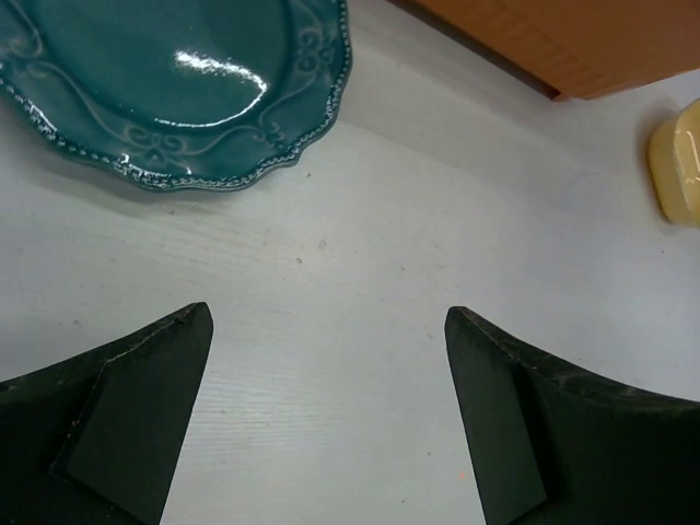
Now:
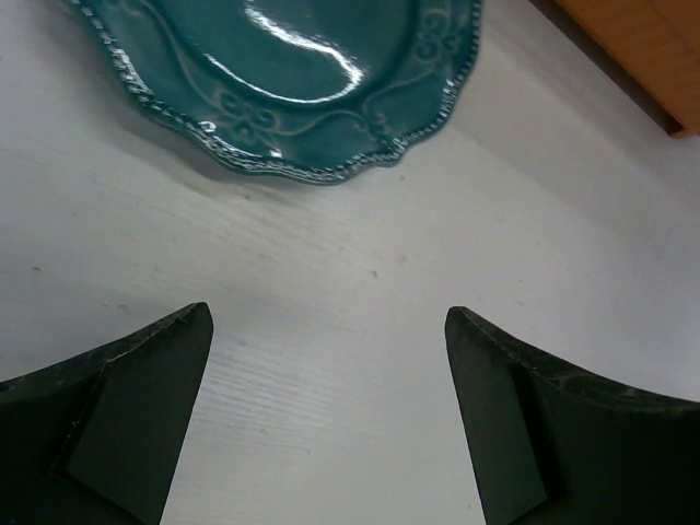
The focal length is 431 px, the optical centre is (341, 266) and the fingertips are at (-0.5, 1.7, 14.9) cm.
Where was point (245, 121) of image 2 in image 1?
[155, 149]
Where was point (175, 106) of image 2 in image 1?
[90, 146]
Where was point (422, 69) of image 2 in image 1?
[305, 80]
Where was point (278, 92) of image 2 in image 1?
[181, 120]
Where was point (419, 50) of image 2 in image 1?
[300, 65]
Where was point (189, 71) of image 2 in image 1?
[98, 115]
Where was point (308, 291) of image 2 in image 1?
[241, 285]
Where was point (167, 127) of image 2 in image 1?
[86, 164]
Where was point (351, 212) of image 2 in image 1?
[267, 211]
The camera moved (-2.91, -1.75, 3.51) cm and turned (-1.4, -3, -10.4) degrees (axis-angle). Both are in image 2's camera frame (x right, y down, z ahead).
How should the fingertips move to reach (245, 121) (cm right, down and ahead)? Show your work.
In image 1: (155, 149)
Lens distortion: small
Without the rotation = (155, 149) rotated by (1.4, 3, 10.4) degrees = (204, 111)
Disparity in x = 204 - 245 = -41 px
Pixels from centre = 204 - 341 = -137 px
Depth = (focal length * move right - pixels from centre * move ahead) / disparity = (431 * (-2.91) - (-137) * 3.51) / (-41) = (-1254.21 - (-480.87)) / (-41) = -773.34 / (-41) = 18.9 cm
Right of the camera = (x - centre x) * depth / focal length = (245 - 341) * 18.9 / 431 = -4.2 cm
Down from the camera = (y - centre y) * depth / focal length = (121 - 266) * 18.9 / 431 = -6.4 cm
Offset = (right, down, depth) - fingertips = (-4.2, -6.4, 18.9) - (-0.5, 1.7, 14.9) = (-3.7, -8.1, 4.0) cm
Would the fingertips close on that exact spot? no
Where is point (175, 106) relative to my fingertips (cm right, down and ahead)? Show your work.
In image 1: (90, 146)
Lens distortion: small
Without the rotation = (90, 146) rotated by (1.4, 3, 10.4) degrees = (143, 97)
Disparity in x = 143 - 175 = -32 px
Pixels from centre = 143 - 341 = -198 px
Depth = (focal length * move right - pixels from centre * move ahead) / disparity = (431 * (-2.91) - (-198) * 3.51) / (-32) = (-1254.21 - (-694.98)) / (-32) = -559.23 / (-32) = 17.5 cm
Right of the camera = (x - centre x) * depth / focal length = (175 - 341) * 17.5 / 431 = -6.7 cm
Down from the camera = (y - centre y) * depth / focal length = (106 - 266) * 17.5 / 431 = -6.5 cm
Offset = (right, down, depth) - fingertips = (-6.7, -6.5, 17.5) - (-0.5, 1.7, 14.9) = (-6.2, -8.2, 2.6) cm
Would the fingertips close on that exact spot? no
